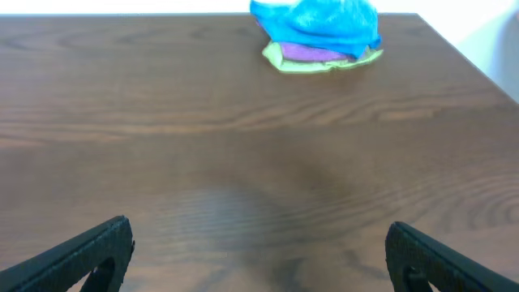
Looking at the gripper, is the green cloth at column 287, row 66 off to its left or its right? Tell me briefly.
=> Confirmed: right.
I need the approach-axis distance from the fingertips to the green cloth. Tell me briefly.
=> Approximately 15.7 inches.
